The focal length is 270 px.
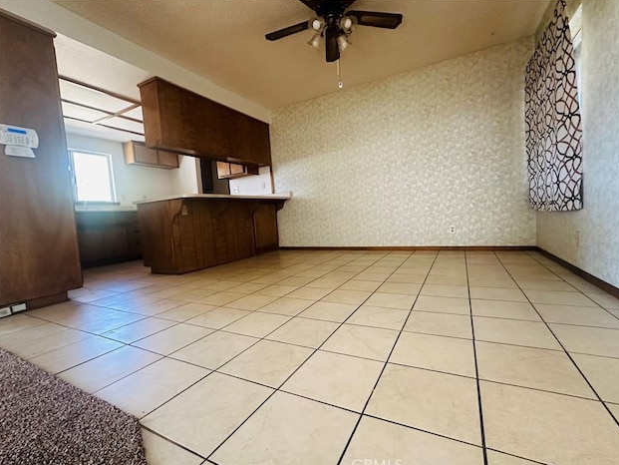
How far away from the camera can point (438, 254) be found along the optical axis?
3.47 m

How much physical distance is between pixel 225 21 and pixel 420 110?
8.61 feet

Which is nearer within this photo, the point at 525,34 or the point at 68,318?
the point at 68,318

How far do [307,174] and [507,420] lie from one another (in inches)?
167

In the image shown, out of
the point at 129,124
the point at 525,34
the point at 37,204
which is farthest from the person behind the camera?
the point at 129,124

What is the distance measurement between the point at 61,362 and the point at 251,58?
3.40 m

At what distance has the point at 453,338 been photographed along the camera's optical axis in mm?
1231

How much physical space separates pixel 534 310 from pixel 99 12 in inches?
161

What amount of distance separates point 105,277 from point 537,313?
4.34 meters

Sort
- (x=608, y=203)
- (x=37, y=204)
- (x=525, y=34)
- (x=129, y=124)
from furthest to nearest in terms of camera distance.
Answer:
1. (x=129, y=124)
2. (x=525, y=34)
3. (x=37, y=204)
4. (x=608, y=203)

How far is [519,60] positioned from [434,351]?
3.86 meters

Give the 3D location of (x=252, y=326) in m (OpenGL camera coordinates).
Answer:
(-0.32, -0.54, -1.53)

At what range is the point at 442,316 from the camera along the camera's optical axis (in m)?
1.49

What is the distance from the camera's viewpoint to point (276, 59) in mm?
3306

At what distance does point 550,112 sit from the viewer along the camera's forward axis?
7.58ft

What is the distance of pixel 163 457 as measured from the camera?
0.71 meters

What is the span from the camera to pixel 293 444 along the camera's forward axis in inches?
28.2

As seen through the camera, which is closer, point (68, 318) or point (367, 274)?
point (68, 318)

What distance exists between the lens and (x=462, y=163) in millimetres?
3524

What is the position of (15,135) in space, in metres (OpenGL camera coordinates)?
(-2.17, 0.72, -2.00)

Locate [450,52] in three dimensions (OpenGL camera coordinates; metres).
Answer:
(1.76, 2.25, -3.35)

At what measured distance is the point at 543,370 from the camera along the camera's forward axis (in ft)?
3.14
